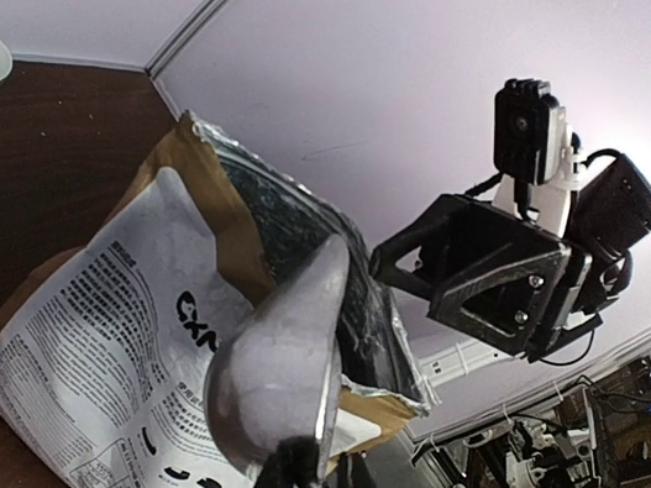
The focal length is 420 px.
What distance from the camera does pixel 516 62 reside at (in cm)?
61.3

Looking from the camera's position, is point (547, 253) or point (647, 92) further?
point (647, 92)

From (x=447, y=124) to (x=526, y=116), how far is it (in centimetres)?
51.9

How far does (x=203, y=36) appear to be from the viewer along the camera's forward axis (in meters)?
0.783

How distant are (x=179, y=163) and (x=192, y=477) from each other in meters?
0.187

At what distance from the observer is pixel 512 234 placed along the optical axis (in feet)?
0.690

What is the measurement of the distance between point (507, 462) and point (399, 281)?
1.338 metres

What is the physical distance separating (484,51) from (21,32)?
29.92 inches

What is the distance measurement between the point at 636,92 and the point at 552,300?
2.000 ft

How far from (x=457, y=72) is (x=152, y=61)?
2.065 ft

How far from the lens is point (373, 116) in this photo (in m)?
0.718

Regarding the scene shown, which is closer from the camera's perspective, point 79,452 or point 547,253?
point 547,253

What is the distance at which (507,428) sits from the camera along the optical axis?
1.128m

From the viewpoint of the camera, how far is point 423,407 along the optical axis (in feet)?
0.763

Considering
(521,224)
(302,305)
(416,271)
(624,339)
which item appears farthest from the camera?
(624,339)

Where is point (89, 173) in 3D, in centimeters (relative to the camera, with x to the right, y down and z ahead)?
(-33.4, -10.2, 52.1)

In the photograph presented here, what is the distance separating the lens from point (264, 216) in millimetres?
257

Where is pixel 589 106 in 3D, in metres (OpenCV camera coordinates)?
(0.451, -0.235, 0.587)

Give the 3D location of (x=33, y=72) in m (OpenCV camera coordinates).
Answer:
(-0.457, -0.277, 0.509)

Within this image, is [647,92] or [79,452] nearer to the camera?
[79,452]

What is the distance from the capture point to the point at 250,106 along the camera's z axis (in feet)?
2.582

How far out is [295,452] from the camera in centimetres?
8.6

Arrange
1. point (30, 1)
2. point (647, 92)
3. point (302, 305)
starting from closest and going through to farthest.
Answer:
point (302, 305), point (30, 1), point (647, 92)
